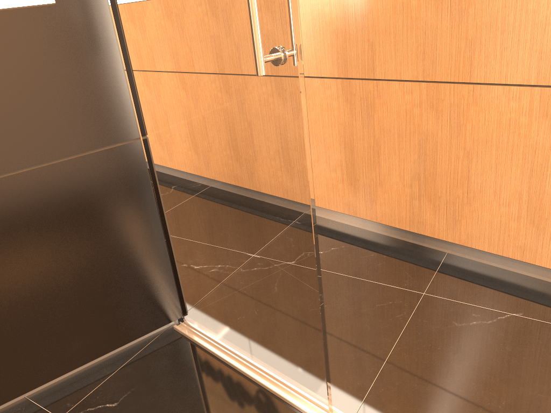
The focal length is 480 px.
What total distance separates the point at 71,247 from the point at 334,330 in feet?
3.82

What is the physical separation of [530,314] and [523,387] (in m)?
0.45

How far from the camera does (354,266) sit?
2.59m

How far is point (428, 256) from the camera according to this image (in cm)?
260

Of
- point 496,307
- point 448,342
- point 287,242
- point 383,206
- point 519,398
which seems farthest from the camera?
point 383,206

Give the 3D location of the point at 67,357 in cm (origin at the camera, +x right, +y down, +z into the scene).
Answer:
(-86, 63, 198)

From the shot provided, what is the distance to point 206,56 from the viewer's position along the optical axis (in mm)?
1437

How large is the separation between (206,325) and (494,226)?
4.74ft

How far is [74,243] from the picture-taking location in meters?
1.86

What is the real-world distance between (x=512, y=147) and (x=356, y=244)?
3.36ft

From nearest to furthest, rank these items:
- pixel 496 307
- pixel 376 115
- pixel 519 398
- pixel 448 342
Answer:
1. pixel 519 398
2. pixel 448 342
3. pixel 496 307
4. pixel 376 115

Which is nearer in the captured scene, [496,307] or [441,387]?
[441,387]

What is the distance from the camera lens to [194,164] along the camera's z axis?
170cm

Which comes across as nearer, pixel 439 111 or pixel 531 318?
pixel 531 318

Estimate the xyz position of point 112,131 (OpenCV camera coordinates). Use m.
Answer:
(-0.62, -0.29, 1.83)

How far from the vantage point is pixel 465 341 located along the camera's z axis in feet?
6.49

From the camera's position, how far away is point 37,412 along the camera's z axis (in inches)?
74.3

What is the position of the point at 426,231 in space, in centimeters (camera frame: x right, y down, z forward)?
(82, 14, 259)

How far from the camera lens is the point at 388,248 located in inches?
107

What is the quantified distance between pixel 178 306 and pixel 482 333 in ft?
4.43

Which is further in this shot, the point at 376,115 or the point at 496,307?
the point at 376,115

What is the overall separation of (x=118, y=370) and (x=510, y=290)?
1.82m

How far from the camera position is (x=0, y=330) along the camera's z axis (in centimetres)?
179
